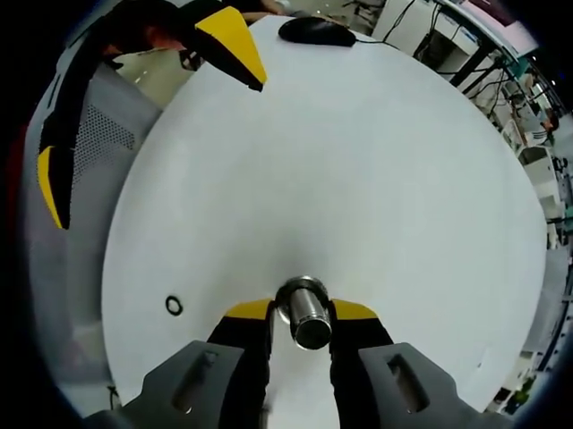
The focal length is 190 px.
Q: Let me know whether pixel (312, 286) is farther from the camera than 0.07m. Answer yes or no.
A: Yes
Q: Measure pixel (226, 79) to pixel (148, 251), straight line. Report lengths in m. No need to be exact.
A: Around 0.20m.
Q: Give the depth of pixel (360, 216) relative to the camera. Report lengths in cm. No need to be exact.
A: I'd estimate 15cm.
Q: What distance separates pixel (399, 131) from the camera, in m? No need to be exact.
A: Roughly 0.16m.
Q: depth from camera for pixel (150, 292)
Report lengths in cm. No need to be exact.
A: 13cm from the camera.
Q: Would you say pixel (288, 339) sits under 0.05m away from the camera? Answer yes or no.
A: No
